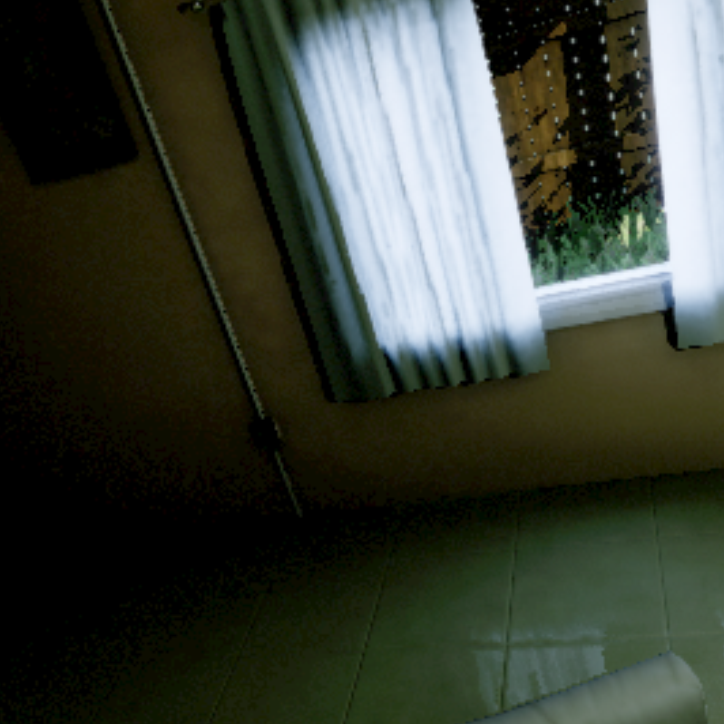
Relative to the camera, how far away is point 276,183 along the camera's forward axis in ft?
10.5

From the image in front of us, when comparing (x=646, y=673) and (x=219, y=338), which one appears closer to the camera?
(x=646, y=673)

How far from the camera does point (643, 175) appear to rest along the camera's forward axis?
25.4 ft

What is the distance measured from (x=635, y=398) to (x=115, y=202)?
2.14 meters

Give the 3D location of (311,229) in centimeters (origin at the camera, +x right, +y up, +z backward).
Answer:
(-20, 47, -325)

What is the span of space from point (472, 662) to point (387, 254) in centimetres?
147

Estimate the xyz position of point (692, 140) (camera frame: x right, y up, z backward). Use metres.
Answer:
(1.02, 0.67, -2.88)

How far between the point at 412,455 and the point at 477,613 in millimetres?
832

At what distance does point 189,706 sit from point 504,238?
2001 millimetres

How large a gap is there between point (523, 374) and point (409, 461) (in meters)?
0.66

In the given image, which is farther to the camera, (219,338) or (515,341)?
(219,338)

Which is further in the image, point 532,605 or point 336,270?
point 336,270

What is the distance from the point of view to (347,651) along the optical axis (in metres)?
3.04

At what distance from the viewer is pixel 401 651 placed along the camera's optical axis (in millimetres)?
2966

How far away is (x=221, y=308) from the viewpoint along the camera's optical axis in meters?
3.52

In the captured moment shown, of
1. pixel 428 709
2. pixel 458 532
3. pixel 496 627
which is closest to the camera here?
pixel 428 709

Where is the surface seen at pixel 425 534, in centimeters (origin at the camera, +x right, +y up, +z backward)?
(25, -72, -355)

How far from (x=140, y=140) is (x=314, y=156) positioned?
27.2 inches

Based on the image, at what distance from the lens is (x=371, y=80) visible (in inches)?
117

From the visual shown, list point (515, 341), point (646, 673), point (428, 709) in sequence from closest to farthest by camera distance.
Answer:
point (646, 673)
point (428, 709)
point (515, 341)

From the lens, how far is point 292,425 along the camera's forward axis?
374 cm

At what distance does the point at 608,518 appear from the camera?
131 inches

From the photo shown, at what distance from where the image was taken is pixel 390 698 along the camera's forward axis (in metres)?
2.78
